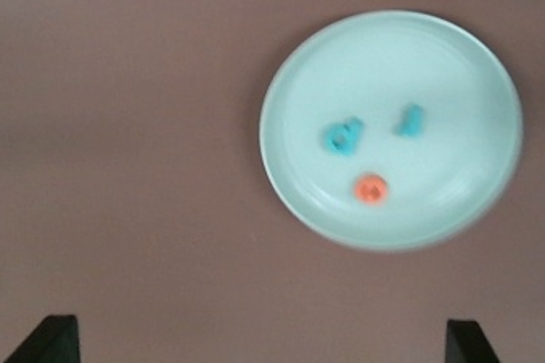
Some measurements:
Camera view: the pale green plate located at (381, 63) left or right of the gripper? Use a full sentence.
The lateral correction needed for the pale green plate located at (381, 63) is to the right.
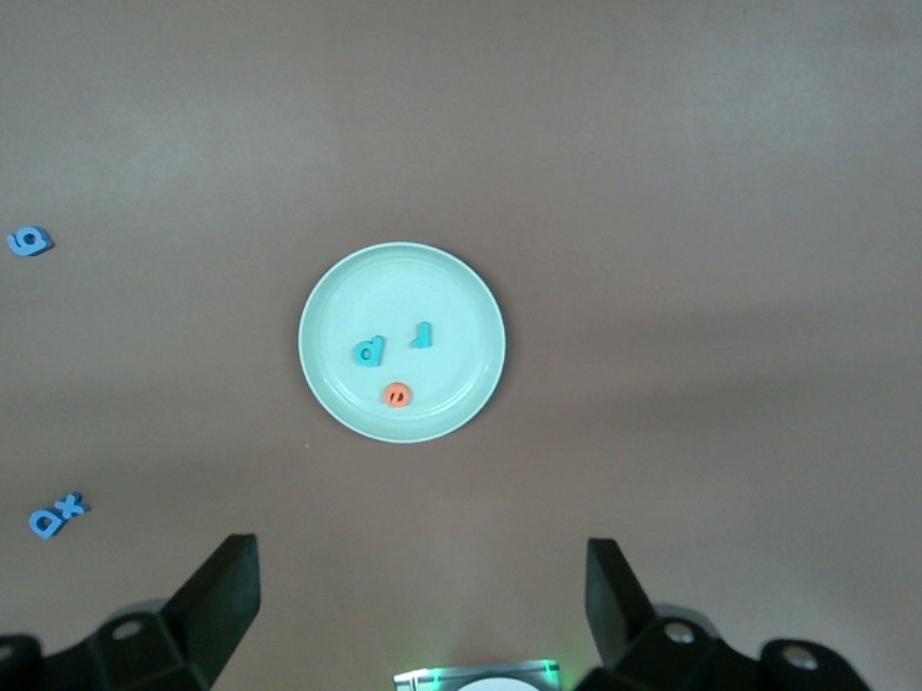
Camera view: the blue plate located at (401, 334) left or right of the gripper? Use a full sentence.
The lateral correction needed for the blue plate located at (401, 334) is to the left.
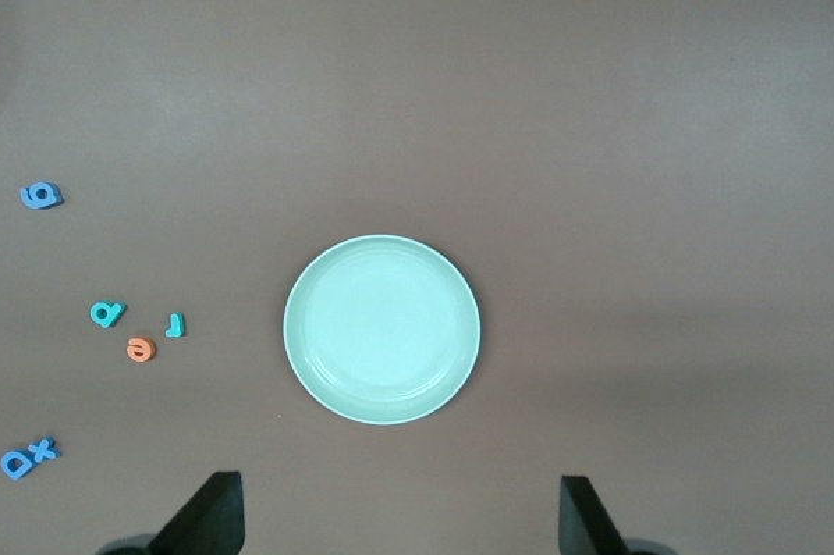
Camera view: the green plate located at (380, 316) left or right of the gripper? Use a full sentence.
The lateral correction needed for the green plate located at (380, 316) is to the left.
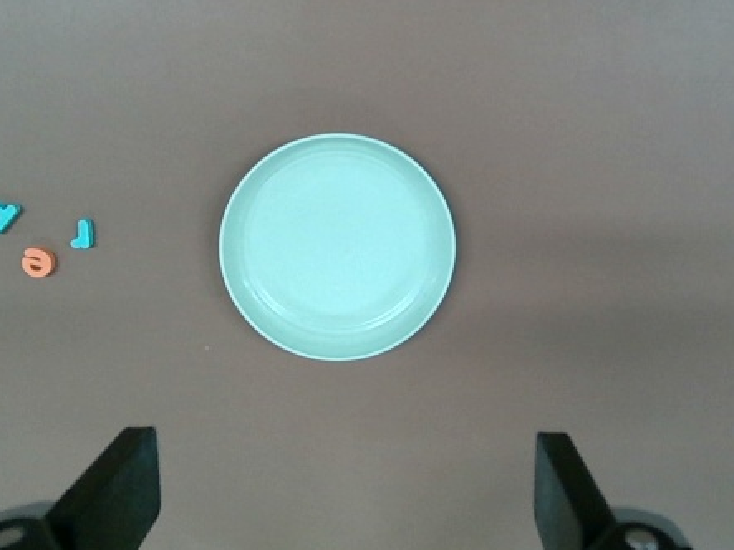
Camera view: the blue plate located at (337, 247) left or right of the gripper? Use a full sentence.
The lateral correction needed for the blue plate located at (337, 247) is to the left.
